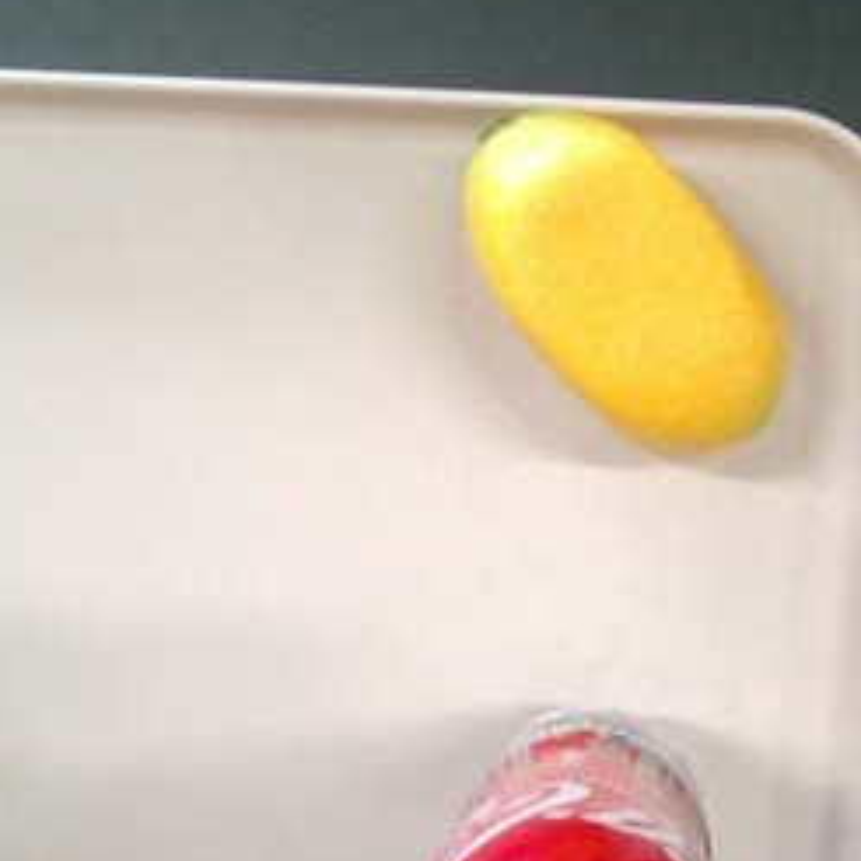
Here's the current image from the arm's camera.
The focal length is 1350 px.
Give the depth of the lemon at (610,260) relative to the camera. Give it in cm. 27.3 cm
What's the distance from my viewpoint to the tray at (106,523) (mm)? 326 mm
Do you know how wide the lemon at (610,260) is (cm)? 4.5 cm
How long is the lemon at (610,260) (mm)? 83 mm
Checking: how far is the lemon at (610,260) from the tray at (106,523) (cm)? 14.2 cm
